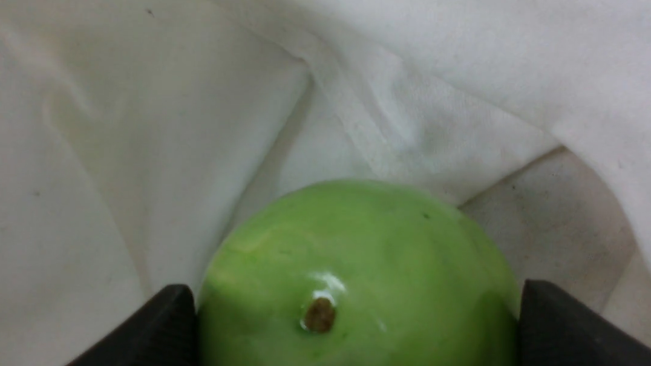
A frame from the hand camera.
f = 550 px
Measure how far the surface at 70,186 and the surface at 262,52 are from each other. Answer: 0.067 m
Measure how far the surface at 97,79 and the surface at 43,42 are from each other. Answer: 0.016 m
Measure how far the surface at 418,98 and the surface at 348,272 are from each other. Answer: 0.080 m
